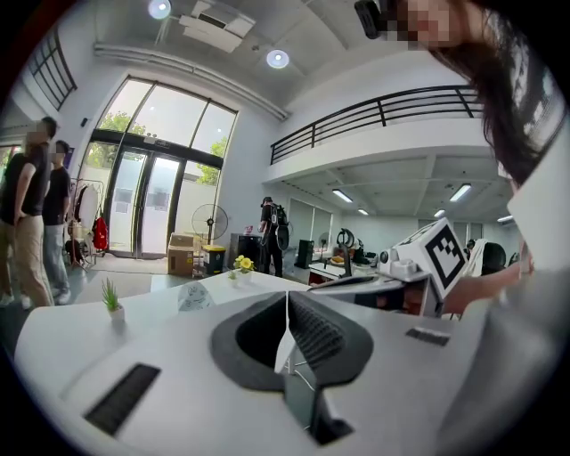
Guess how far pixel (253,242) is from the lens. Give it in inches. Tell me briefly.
From the lens, pixel (253,242) is about 114.3 in away.

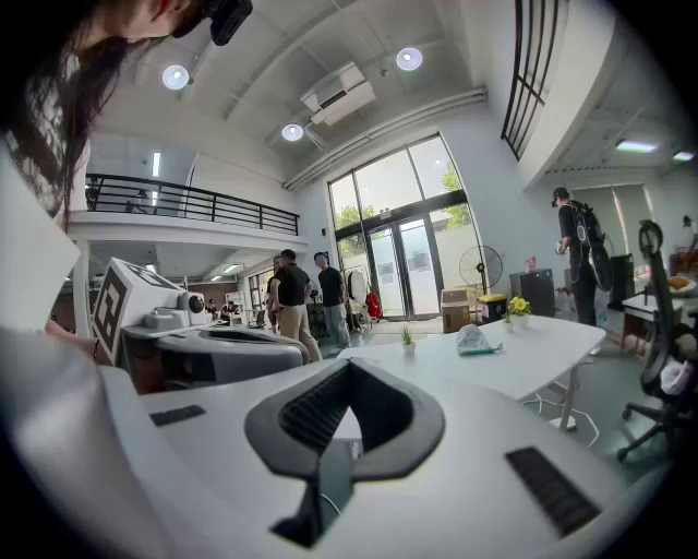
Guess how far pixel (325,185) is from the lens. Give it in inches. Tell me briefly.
From the lens, pixel (325,185) is about 180.4 in away.

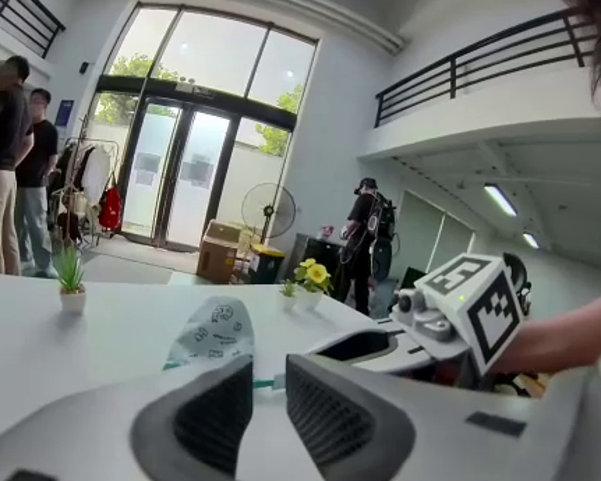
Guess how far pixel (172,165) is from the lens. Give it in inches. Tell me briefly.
From the lens, pixel (172,165) is about 111.1 in away.

